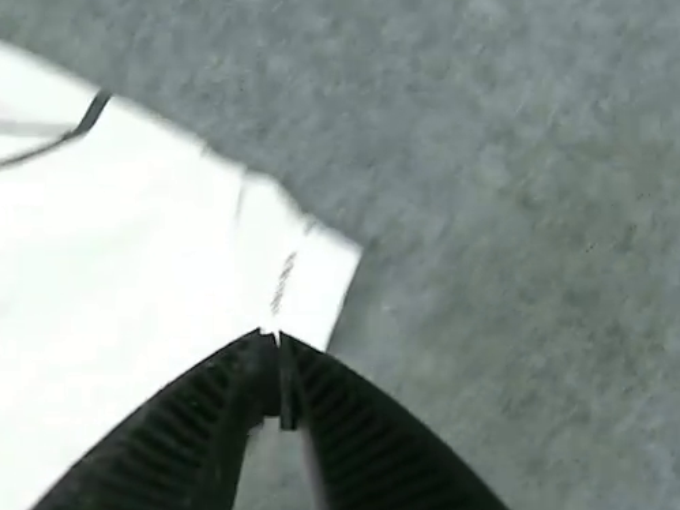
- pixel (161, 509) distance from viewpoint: 0.082 metres
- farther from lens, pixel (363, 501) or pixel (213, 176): Pixel (213, 176)
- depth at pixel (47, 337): 0.239 metres
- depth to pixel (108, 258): 0.241 metres
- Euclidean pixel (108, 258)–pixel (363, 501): 0.184 metres
